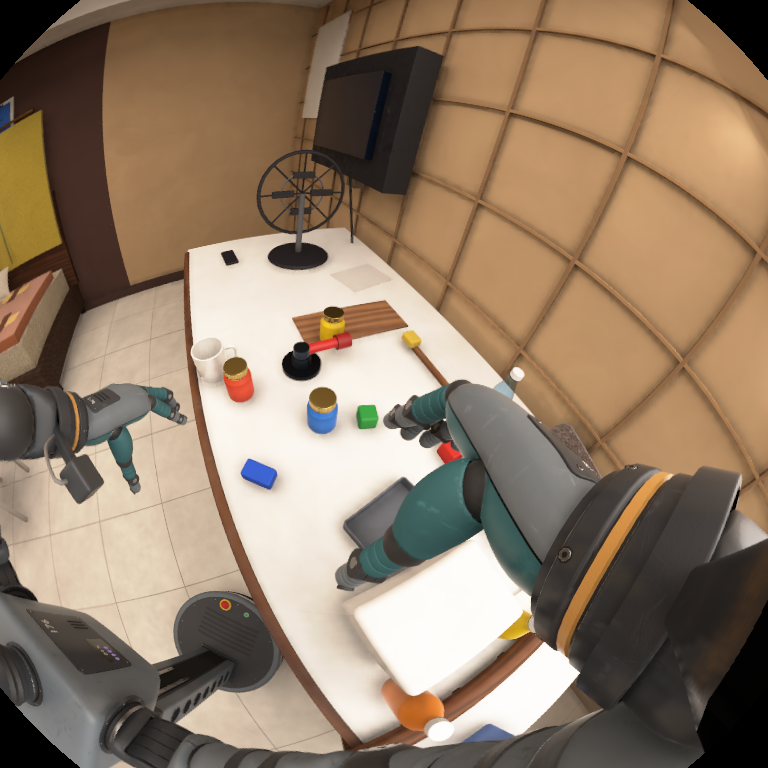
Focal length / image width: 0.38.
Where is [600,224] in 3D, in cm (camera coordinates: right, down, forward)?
(56.3, -41.5, 54.1)

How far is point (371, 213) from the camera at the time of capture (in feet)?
4.562

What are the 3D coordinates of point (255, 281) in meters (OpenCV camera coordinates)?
(-0.498, -0.397, 1.022)

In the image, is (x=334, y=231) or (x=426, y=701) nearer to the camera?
(x=426, y=701)

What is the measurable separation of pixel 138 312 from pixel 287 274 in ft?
6.567

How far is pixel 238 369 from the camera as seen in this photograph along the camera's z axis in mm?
617

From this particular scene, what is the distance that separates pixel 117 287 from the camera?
1.944m

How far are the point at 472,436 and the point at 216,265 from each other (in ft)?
4.361

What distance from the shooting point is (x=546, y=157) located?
0.577 m

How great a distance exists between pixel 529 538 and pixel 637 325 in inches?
31.54

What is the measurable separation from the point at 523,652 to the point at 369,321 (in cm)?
100.6

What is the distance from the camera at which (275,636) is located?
36.5 cm

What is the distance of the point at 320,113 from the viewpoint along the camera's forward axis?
1106 mm

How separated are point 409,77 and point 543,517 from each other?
1.256 meters

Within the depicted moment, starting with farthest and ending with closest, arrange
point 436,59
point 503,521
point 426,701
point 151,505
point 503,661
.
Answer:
point 151,505, point 436,59, point 503,661, point 426,701, point 503,521

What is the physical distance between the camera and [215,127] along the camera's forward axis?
1.485 metres

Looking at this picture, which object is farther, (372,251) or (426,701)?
(372,251)

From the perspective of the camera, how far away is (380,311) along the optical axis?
3.340 ft

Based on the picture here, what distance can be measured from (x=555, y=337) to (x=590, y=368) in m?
0.145

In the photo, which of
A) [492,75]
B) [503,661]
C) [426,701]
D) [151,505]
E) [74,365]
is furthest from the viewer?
[74,365]

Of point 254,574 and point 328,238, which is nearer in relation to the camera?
point 254,574

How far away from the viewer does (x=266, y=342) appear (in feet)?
2.707

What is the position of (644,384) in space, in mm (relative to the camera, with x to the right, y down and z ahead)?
(687, 1, 564)
